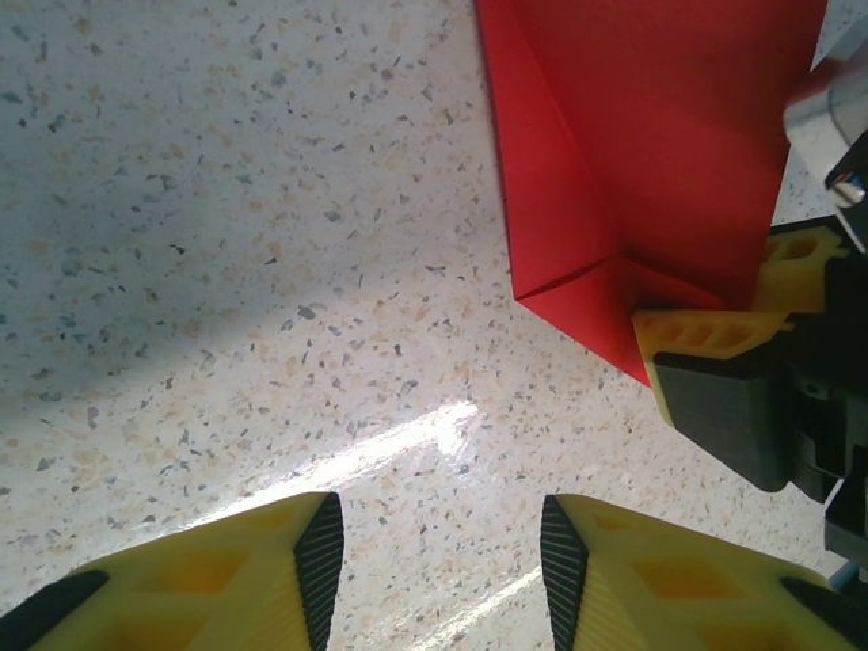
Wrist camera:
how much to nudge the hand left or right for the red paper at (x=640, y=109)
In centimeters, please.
That's 5.2 cm right.

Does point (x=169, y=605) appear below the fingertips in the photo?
Yes.

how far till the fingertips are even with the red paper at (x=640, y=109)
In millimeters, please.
I'd say 85 mm.

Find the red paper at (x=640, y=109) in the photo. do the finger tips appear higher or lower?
The finger tips are lower in the photo.

